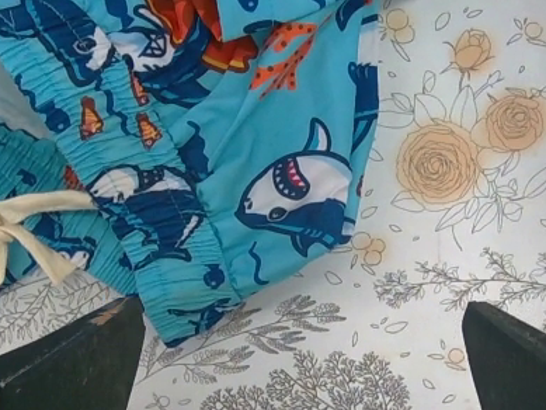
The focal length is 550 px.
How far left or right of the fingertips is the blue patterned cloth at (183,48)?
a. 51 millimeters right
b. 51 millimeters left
b
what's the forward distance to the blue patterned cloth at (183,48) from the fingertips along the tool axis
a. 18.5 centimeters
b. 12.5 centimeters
b
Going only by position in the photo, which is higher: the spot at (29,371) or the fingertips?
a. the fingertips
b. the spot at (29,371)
a
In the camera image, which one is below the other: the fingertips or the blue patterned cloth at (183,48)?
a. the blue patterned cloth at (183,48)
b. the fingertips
b
